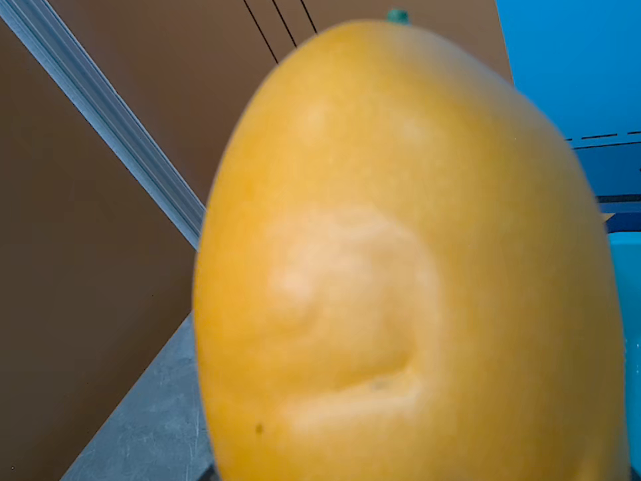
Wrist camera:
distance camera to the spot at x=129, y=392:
76.0 cm
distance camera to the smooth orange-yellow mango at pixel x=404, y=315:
5.8 cm
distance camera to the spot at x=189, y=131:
73.2 cm
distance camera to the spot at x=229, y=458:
7.5 cm
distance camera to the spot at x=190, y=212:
86.2 cm
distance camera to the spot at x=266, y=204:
6.6 cm
